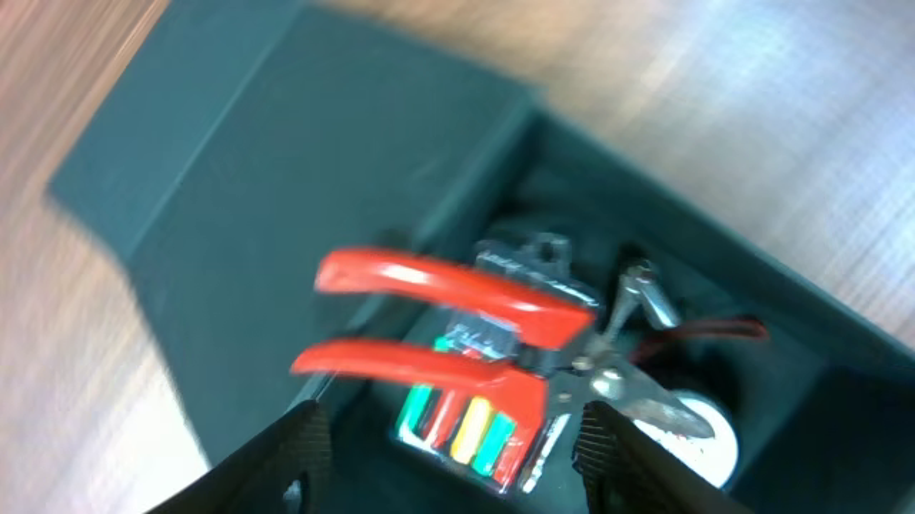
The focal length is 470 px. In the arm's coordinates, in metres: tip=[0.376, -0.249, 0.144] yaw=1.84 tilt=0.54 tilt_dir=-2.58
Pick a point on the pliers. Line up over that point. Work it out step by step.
Pliers: pixel (569, 370)
Spot straight below the gripper: (489, 364)
Gap right in the image ≈ 0.028 m
Gap up in the image ≈ -0.003 m
Image right, in the arm's axes = (cos(yaw), sin(yaw)) = (cos(1.84), sin(1.84)) = (-0.266, 0.964)
Image up, in the arm's axes = (-sin(yaw), cos(yaw)) = (-0.964, -0.266)
Move = gap right * image right + gap up * image up = 0.028 * (-0.266, 0.964) + (-0.003) * (-0.964, -0.266) = (-0.005, 0.028) m
New position = tip + move = (0.376, -0.249) + (-0.005, 0.028) = (0.371, -0.221) m
Length of the move = sqrt((-0.005)^2 + 0.028^2) = 0.028 m
Already lined up (within 0.02 m)? 0.028 >= 0.02, so no
